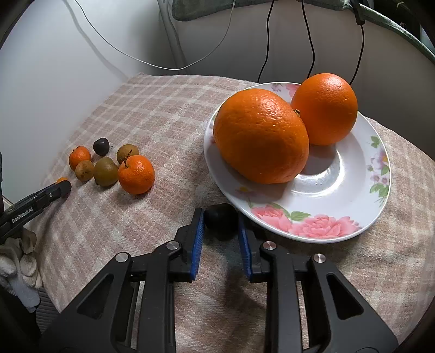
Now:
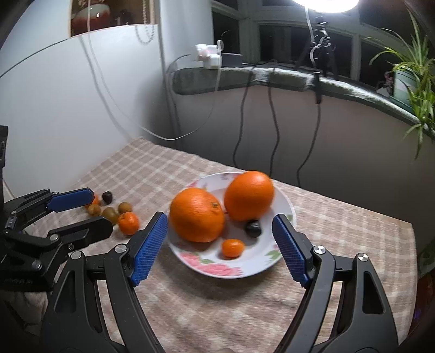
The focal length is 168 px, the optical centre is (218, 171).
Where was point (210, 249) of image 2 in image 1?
[288, 193]
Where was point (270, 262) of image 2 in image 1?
[381, 201]
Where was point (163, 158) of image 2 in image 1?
[174, 85]
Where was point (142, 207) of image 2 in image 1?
[155, 146]
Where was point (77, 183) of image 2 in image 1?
[65, 145]
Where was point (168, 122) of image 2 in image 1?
[170, 55]
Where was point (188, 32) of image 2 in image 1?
out of view
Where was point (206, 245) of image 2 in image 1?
[280, 188]
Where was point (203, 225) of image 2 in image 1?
[295, 146]
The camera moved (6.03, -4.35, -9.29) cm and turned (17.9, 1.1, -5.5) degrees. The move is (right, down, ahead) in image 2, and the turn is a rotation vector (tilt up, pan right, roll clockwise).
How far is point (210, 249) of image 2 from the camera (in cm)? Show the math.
Match in image 1: (288, 193)
Lens distortion: too large to triangulate
Depth ≈ 20.7 cm
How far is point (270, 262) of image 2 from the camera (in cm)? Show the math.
Match in image 1: (381, 201)
Lens distortion: too large to triangulate
Depth ≈ 16.2 cm
